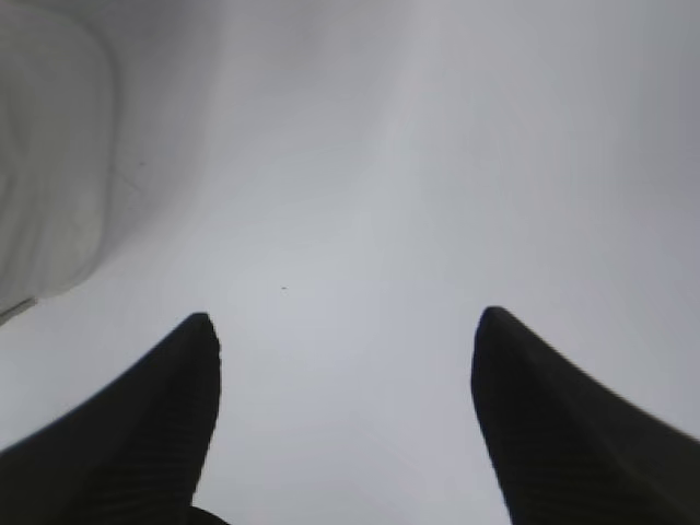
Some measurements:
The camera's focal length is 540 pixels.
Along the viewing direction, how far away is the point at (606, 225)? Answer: 25.4 cm
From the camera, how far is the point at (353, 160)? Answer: 26.2 cm
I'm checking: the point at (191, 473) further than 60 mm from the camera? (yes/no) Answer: Yes
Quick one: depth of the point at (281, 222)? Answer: 27.2 cm
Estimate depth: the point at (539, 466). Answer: 8.6 cm
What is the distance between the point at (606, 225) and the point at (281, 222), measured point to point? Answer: 15.6 cm
